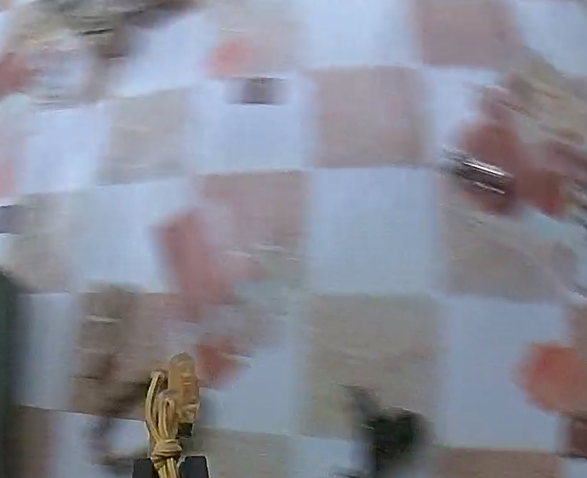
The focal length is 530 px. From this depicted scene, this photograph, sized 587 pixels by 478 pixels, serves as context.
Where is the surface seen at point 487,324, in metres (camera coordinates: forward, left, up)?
(0.230, -0.091, -0.035)

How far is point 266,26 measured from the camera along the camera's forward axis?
31.8cm

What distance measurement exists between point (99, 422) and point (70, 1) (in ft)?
0.982

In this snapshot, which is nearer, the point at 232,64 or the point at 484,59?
the point at 484,59

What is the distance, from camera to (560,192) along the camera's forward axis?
0.809ft

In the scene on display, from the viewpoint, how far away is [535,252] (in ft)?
0.781

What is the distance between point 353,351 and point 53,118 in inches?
9.76

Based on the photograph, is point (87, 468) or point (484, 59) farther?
point (484, 59)

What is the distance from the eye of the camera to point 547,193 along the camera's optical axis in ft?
0.811

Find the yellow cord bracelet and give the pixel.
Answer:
(170,418)

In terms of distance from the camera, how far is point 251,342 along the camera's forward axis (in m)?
0.246

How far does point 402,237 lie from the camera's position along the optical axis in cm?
25.2

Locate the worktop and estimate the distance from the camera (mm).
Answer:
[391, 273], 247 mm

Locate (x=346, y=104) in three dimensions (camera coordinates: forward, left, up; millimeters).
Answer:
(286, -32, 75)

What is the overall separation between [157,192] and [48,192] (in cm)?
7.7

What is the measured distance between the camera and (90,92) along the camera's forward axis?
0.327m

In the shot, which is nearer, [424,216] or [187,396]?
[187,396]

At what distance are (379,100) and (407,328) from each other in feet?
0.412

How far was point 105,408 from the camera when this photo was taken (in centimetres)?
24.5
